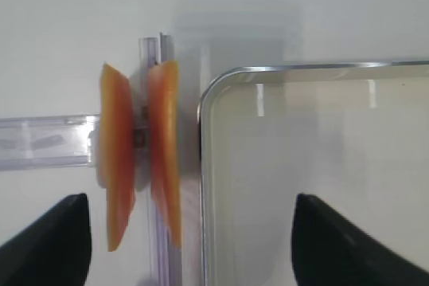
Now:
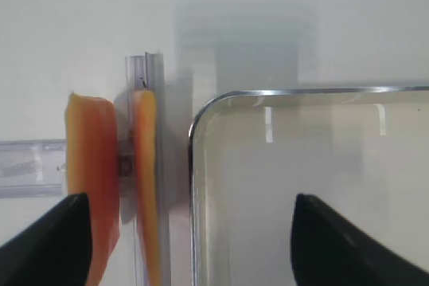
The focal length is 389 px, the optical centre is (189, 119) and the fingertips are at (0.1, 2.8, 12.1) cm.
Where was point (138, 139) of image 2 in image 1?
[157, 111]
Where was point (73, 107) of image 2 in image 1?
[107, 76]
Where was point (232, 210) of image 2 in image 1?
[235, 179]
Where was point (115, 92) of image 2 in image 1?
[129, 71]
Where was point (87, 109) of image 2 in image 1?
[116, 80]
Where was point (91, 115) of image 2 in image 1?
[119, 86]
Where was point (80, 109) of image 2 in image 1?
[112, 79]
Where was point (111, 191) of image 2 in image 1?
[130, 161]
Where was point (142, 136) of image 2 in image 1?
[163, 106]
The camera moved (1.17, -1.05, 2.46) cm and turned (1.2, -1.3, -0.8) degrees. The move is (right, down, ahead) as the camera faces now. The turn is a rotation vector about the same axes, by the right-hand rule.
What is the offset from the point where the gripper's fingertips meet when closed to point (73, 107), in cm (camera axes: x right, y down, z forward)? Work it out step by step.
In image 1: (107, 76)
Lens distortion: small
Corrected for the turn = (107, 76) rotated by (-1.2, 1.3, 0.8) degrees = (117, 83)
Parallax in x = 117 − 73 = 44 px
Pixels from centre = 117 − 189 = -72 px
Depth = (focal length × move right − pixels from centre × move ahead) ÷ parallax = (389 × 1.17 − (-72) × 2.46) ÷ 44 = (455.13 − (-177.12)) ÷ 44 = 632.25 ÷ 44 = 14.4 cm
Right of the camera = (x − centre x) × depth ÷ focal length = (73 − 189) × 14.4 ÷ 389 = -4.3 cm
Down from the camera = (y − centre y) × depth ÷ focal length = (107 − 119) × 14.4 ÷ 389 = -0.4 cm
From the fingertips = (right, down, depth) − fingertips = (-4.3, -0.4, 14.4) − (0.1, 2.8, 12.1) = (-4.4, -3.2, 2.3) cm
Between the fingers? no
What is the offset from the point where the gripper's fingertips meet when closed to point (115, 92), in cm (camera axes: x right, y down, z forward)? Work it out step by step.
In image 1: (129, 71)
Lens distortion: small
Corrected for the turn = (129, 71) rotated by (-1.2, 1.3, 0.8) degrees = (139, 79)
Parallax in x = 139 − 115 = 24 px
Pixels from centre = 139 − 189 = -50 px
Depth = (focal length × move right − pixels from centre × move ahead) ÷ parallax = (389 × 1.17 − (-50) × 2.46) ÷ 24 = (455.13 − (-123)) ÷ 24 = 578.13 ÷ 24 = 24.1 cm
Right of the camera = (x − centre x) × depth ÷ focal length = (115 − 189) × 24.1 ÷ 389 = -4.6 cm
Down from the camera = (y − centre y) × depth ÷ focal length = (92 − 119) × 24.1 ÷ 389 = -1.7 cm
From the fingertips = (right, down, depth) − fingertips = (-4.6, -1.7, 24.1) − (0.1, 2.8, 12.1) = (-4.7, -4.5, 12.0) cm
Between the fingers? no
